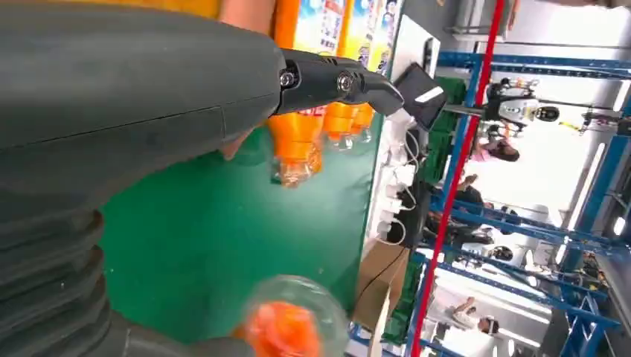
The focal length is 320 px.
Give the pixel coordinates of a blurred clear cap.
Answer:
(332, 316)

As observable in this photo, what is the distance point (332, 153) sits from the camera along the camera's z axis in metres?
0.634

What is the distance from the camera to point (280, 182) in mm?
496

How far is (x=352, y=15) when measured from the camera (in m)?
0.468

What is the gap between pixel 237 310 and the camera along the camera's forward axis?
0.486 m

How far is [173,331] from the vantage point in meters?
0.381

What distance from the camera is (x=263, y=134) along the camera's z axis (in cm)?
44.3

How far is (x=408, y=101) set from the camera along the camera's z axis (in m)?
0.836

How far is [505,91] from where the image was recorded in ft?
10.245
